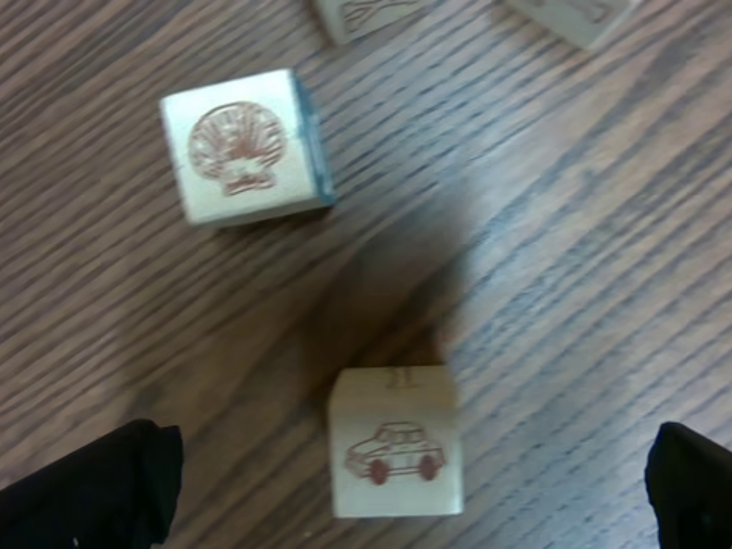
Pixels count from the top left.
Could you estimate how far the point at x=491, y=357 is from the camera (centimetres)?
Depth: 14.2 centimetres.
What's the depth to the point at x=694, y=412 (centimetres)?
Approximately 13.8 centimetres.
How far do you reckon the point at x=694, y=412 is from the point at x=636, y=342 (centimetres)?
Roughly 2.8 centimetres.
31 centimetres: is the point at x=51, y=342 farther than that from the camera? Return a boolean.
false
